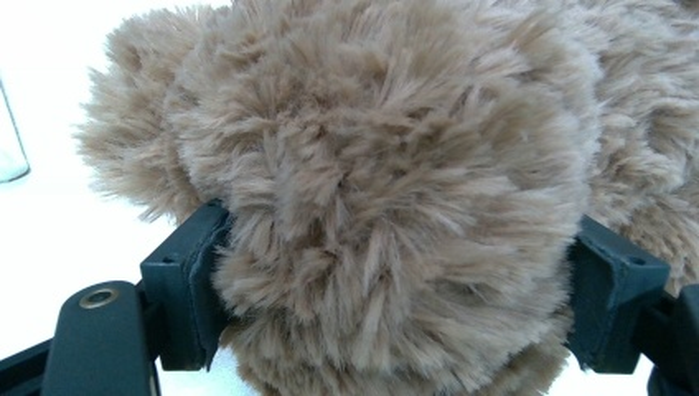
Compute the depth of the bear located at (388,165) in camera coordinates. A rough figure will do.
The camera is 0.07 metres from the bear located at (388,165).

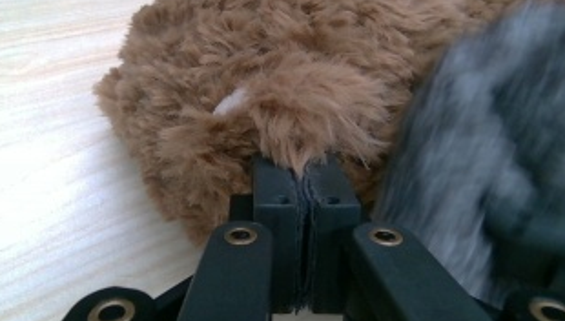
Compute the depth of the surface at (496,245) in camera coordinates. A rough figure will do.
The camera is 0.08 metres from the surface at (496,245).

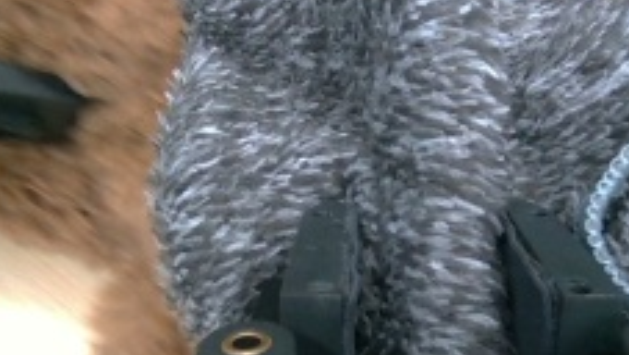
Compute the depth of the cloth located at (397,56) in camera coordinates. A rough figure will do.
The camera is 0.10 metres from the cloth located at (397,56).

